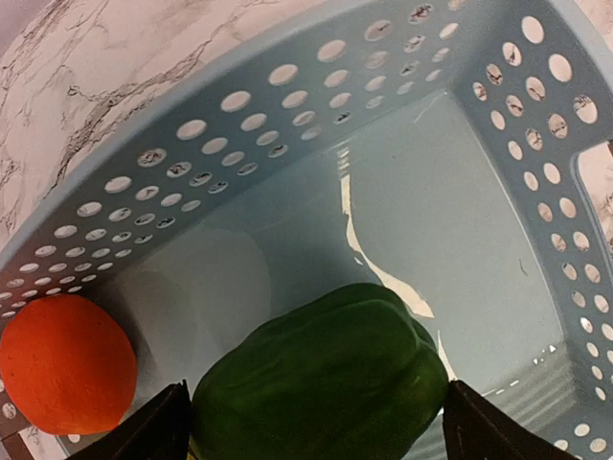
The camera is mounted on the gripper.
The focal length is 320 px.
The z-distance from the camera to the point at (x=67, y=229) is 90 millimetres.
The actual distance between the point at (x=67, y=444) and the point at (x=391, y=362) is close to 184 millimetres.
Straight-line distance, the point at (x=539, y=57) to the point at (x=67, y=229): 165 millimetres.
A string stretched from the point at (x=366, y=237) to the point at (x=315, y=376) would measure 74 millimetres.
The camera depth at the point at (x=472, y=408) is 72 millimetres.
